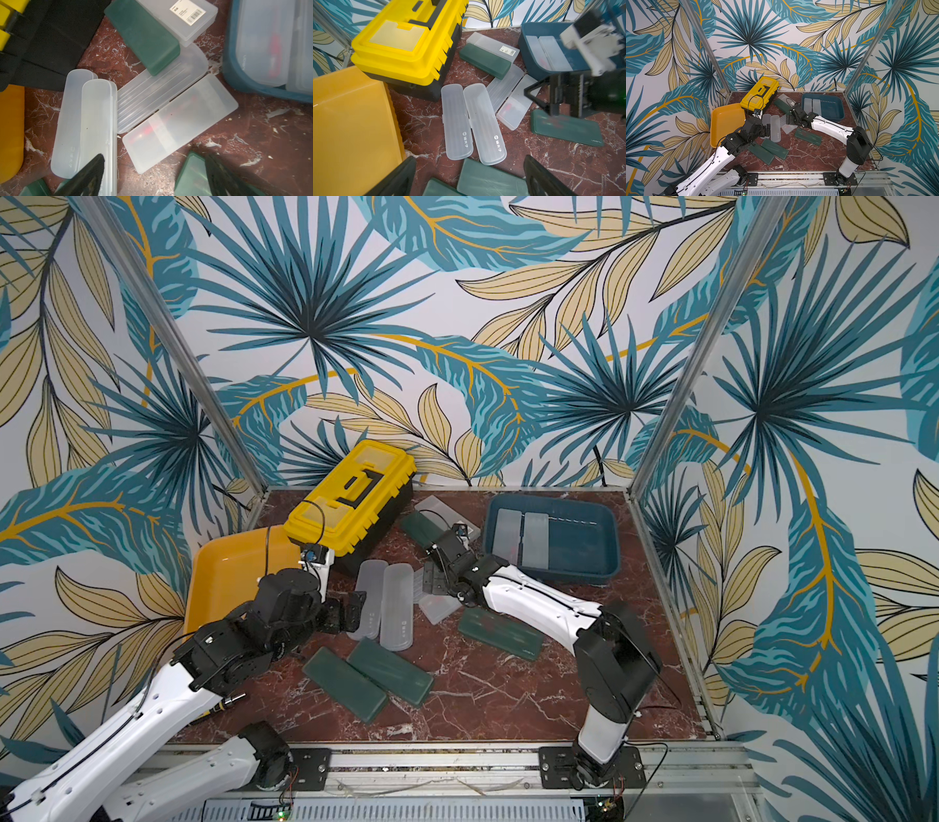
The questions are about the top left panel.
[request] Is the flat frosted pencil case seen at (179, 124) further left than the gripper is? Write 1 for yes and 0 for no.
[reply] 0
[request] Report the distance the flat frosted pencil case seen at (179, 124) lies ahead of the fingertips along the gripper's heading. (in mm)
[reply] Close to 85 mm.
